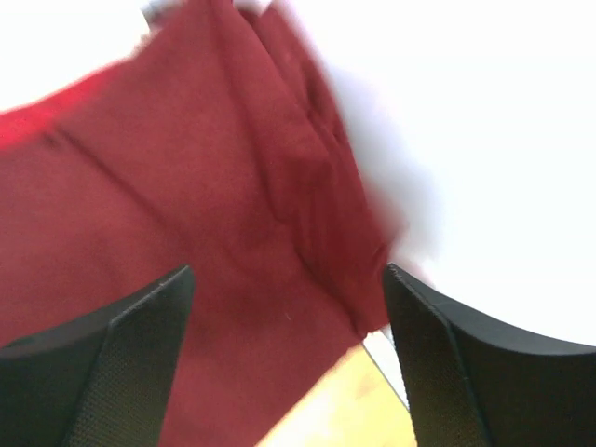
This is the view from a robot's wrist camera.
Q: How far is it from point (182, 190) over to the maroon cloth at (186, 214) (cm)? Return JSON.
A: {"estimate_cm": 1.6}
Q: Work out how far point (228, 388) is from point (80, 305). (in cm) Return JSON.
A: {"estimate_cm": 10.0}
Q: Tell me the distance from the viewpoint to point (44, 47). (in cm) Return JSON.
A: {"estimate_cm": 22.7}
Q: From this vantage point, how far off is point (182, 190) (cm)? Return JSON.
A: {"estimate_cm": 23.1}
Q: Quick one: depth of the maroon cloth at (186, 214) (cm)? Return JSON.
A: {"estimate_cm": 23.1}
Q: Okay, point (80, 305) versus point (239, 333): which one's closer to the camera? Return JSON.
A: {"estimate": "point (80, 305)"}
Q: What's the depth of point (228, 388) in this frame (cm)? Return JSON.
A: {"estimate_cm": 22.8}
